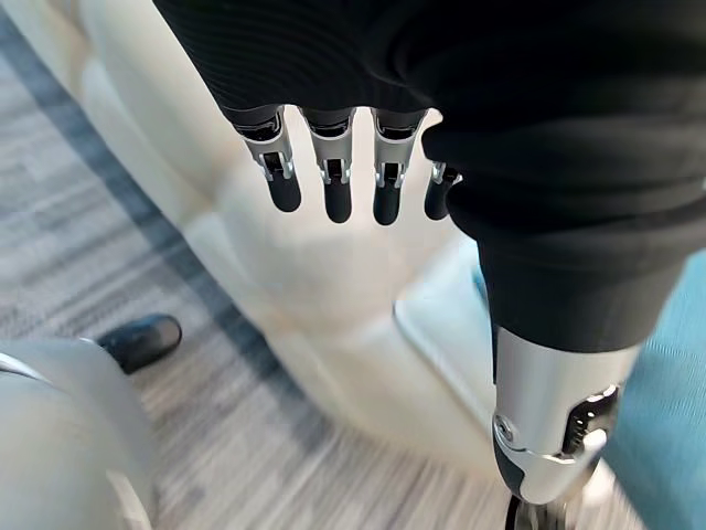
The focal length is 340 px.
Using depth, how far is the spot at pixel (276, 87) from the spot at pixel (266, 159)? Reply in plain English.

Approximately 7.1 centimeters.

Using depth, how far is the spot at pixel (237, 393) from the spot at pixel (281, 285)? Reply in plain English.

Approximately 29.2 centimeters.

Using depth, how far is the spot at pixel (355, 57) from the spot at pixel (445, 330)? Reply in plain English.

Approximately 25.3 centimeters.

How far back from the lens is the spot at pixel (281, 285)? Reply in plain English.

About 38.2 centimeters from the camera.

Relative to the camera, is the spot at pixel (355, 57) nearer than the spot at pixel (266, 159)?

Yes

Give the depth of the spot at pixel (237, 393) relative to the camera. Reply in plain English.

About 57.8 centimeters.

